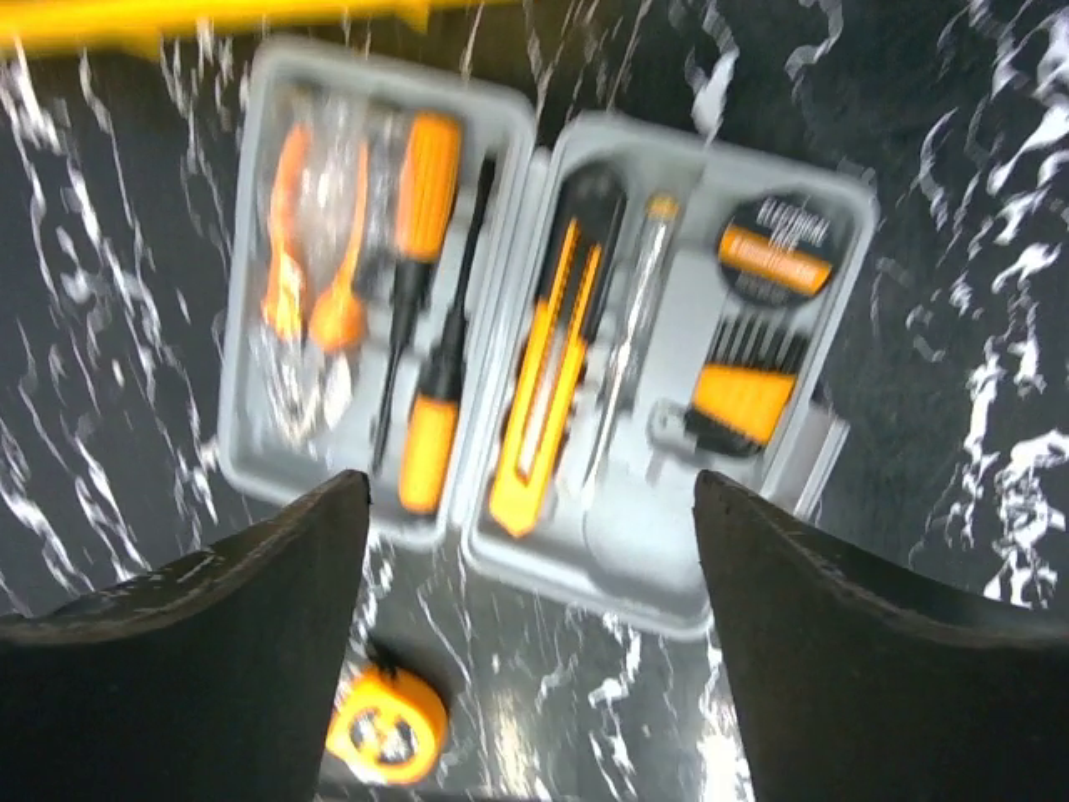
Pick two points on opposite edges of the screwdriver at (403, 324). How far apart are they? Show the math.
Physical size ≈ 15.9 cm
Edge pixels: (380, 468), (439, 113)
Apparent size = √((439 − 380)² + (468 − 113)²) = 360 px
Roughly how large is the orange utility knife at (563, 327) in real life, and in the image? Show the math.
Physical size ≈ 16.3 cm
Edge pixels: (516, 536), (601, 163)
Apparent size = √((601 − 516)² + (536 − 163)²) = 383 px
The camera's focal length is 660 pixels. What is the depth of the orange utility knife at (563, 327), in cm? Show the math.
Depth = focal length × physical size / apparent size = 660 × 16.3 / 383 = 28.1 cm
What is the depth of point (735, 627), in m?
0.117
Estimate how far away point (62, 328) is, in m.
0.344
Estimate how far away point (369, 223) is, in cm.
26.9
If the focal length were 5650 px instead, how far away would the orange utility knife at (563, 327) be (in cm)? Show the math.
Depth = focal length × physical size / apparent size = 5650 × 16.3 / 383 = 240.5 cm
